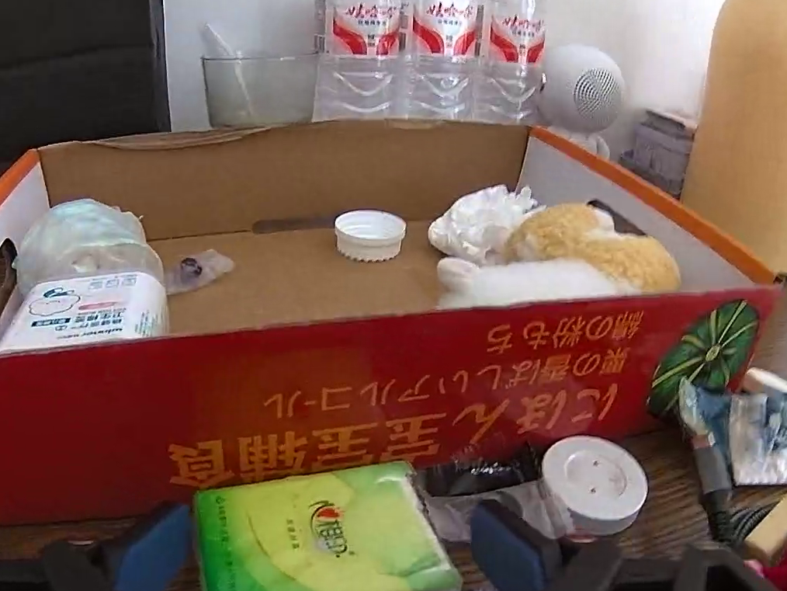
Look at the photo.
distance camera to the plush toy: 218 millimeters.
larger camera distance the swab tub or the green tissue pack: The swab tub.
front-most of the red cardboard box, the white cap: The red cardboard box.
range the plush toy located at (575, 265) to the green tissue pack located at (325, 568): 156 millimeters.
